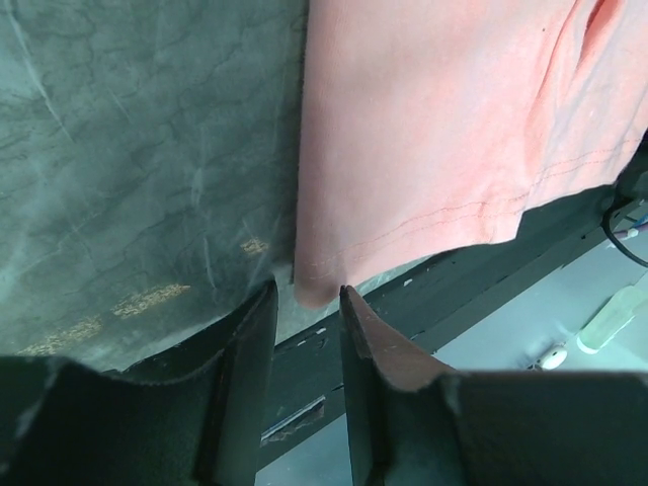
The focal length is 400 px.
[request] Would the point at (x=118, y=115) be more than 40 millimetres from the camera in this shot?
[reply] Yes
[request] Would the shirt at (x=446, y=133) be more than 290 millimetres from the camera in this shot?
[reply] No
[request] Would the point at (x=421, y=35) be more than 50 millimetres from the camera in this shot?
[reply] Yes
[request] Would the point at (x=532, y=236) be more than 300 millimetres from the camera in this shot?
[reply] No
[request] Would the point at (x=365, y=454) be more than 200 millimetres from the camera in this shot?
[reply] No
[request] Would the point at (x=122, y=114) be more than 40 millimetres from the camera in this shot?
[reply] Yes
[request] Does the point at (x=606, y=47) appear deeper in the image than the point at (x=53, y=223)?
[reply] Yes
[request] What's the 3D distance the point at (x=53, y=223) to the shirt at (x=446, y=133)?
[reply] 119 millimetres
